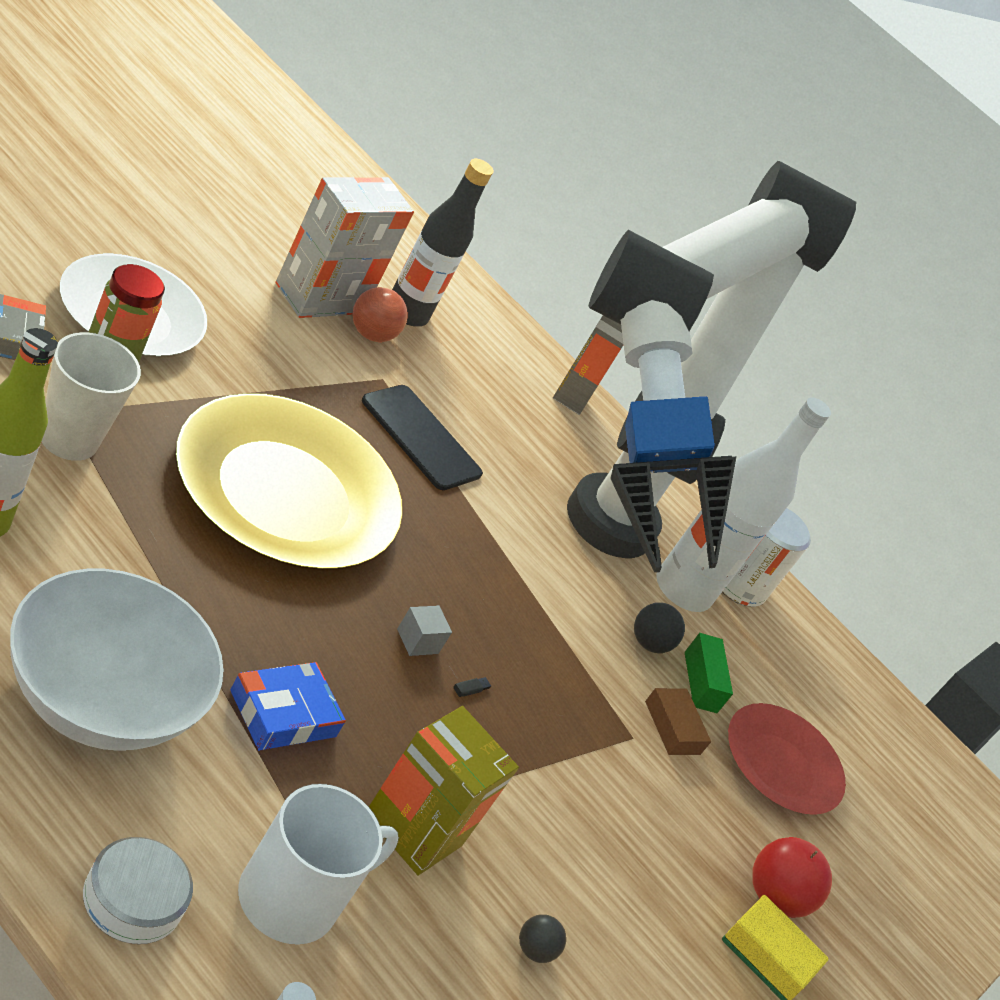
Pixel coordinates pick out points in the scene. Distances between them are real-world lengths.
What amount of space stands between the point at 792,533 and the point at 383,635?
1.744 ft

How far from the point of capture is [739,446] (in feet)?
12.528

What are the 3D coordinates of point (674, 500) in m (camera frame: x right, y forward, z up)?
(0.218, 2.157, -0.001)

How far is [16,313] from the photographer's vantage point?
72.38 inches

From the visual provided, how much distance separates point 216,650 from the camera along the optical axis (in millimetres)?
1570

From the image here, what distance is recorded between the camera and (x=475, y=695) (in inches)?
69.71

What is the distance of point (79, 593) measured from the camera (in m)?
1.577

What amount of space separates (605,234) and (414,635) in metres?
2.604

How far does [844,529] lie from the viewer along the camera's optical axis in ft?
12.361

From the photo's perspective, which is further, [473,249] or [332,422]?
[473,249]

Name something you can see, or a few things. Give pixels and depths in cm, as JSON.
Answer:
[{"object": "ball", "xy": [542, 938], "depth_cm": 154.3}, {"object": "box", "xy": [343, 244], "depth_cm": 202.6}]

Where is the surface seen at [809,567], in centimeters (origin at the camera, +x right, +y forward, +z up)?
(64.7, 361.2, -14.1)

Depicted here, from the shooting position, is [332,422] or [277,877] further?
[332,422]

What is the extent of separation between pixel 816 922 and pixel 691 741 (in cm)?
22.2

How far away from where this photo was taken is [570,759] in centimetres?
176.6

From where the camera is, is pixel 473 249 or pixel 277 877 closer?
pixel 277 877

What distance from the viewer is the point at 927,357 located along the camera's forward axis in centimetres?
449.2

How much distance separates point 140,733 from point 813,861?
0.668 m
